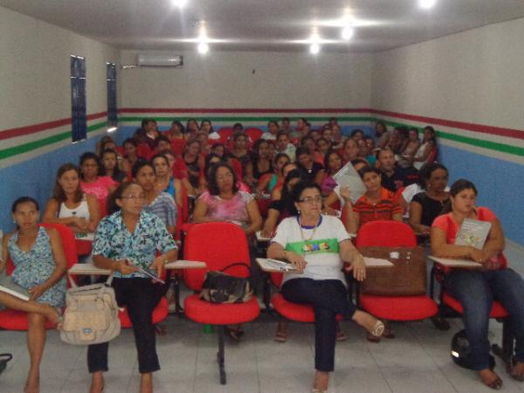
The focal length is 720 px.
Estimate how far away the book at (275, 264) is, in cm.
430.5
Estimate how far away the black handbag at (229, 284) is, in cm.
441.8
